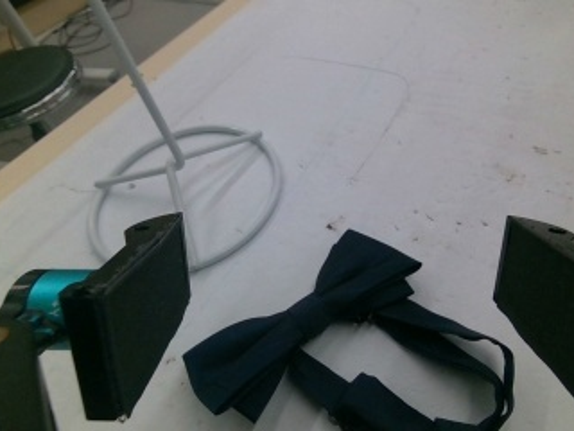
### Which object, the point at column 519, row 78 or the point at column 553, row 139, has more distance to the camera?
the point at column 519, row 78

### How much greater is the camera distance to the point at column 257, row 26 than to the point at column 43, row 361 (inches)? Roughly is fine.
about 8 inches

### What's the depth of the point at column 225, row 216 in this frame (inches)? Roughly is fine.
about 10 inches

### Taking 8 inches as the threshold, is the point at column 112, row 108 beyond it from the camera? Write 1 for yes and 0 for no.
1

